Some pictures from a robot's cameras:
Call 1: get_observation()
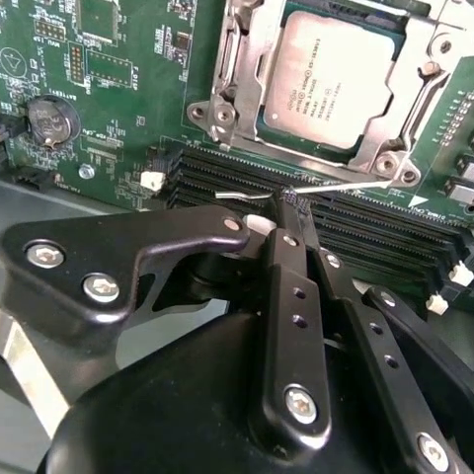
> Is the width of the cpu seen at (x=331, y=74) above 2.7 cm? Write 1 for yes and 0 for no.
1
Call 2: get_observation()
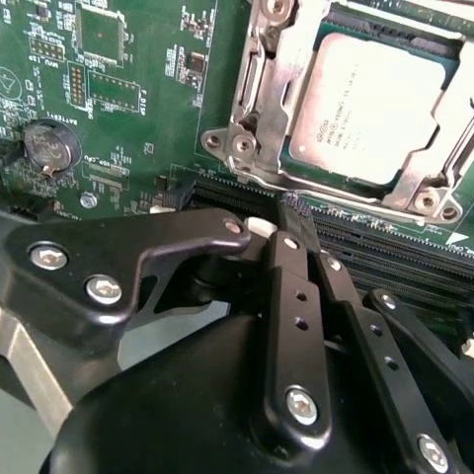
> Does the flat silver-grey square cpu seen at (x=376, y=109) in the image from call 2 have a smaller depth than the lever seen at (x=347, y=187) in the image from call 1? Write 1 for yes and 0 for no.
1
